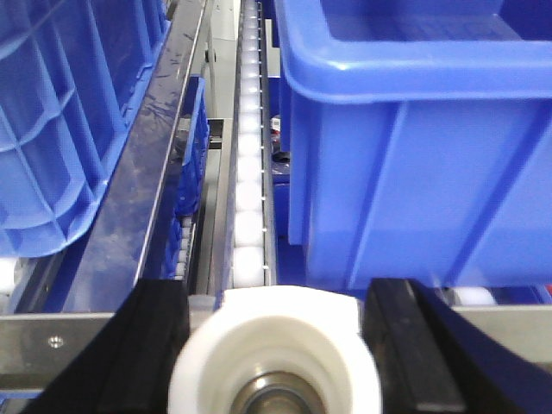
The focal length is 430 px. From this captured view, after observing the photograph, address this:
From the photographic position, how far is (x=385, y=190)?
8.54 inches

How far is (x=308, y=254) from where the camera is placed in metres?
0.269

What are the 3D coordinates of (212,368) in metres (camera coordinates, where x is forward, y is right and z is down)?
(0.088, -0.013, 0.036)

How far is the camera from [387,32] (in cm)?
57.8

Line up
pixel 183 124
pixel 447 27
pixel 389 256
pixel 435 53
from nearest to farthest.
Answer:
pixel 435 53, pixel 389 256, pixel 183 124, pixel 447 27

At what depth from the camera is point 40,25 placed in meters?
0.235

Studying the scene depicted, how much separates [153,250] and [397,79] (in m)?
0.199

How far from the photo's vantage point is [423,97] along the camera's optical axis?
6.41 inches

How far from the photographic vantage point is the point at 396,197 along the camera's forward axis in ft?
0.728

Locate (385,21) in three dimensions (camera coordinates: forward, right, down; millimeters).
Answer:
(599, 153, -240)

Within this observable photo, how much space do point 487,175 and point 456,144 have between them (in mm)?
32

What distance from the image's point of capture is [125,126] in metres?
0.387

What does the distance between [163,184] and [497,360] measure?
282 mm

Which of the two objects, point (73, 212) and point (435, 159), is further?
point (73, 212)

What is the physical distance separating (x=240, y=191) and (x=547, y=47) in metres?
0.233

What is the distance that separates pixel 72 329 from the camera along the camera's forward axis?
0.237 m

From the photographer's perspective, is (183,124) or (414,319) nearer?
(414,319)

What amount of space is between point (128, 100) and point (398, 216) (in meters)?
0.297

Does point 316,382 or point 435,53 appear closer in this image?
point 316,382

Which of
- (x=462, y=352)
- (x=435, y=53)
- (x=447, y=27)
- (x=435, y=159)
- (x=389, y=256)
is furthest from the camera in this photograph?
(x=447, y=27)

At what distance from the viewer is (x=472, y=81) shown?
15.9 centimetres

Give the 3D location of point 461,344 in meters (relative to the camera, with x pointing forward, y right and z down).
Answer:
(0.079, 0.034, 0.028)

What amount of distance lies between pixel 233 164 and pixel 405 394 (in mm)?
308
